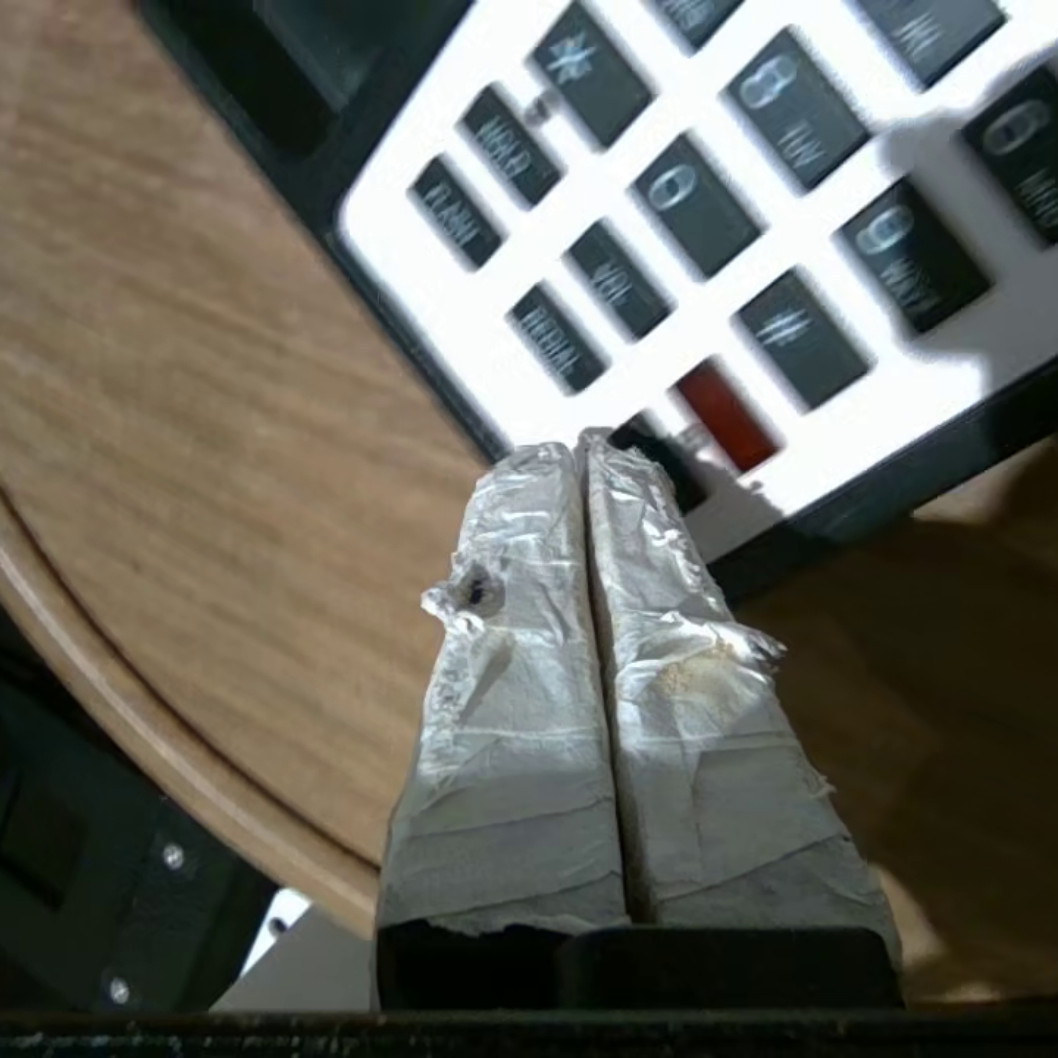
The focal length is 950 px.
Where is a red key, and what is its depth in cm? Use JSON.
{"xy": [720, 410], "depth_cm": 11.1}
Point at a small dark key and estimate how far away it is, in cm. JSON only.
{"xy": [645, 443], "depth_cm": 11.8}
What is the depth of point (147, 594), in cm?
23.0
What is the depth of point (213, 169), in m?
0.177
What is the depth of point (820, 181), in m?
0.093
